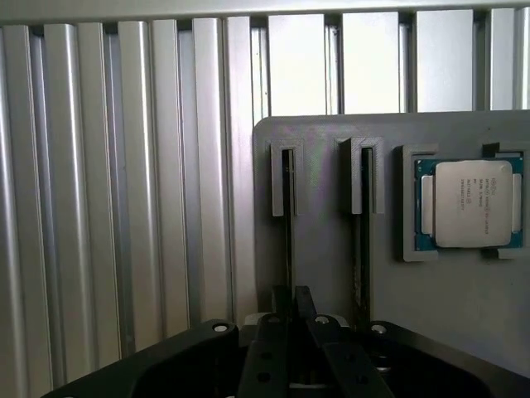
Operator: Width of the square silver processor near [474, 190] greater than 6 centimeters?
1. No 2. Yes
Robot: 1
